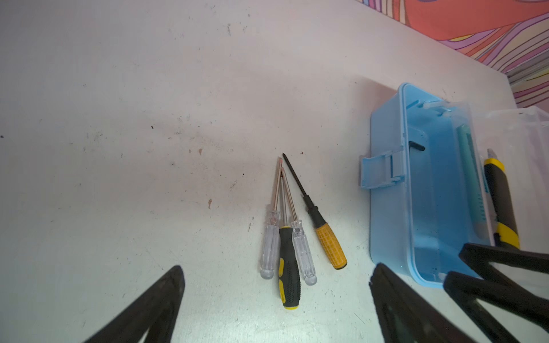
Q1. Nudging the yellow-black utility knife at (502, 201) sideways with fingers on its right side in the camera's view: away from the gripper or toward the gripper?
A1. toward the gripper

Q2. With the picture turned half a revolution, where would the teal utility knife at (472, 178) lie relative to the gripper, left or right?
A2. left

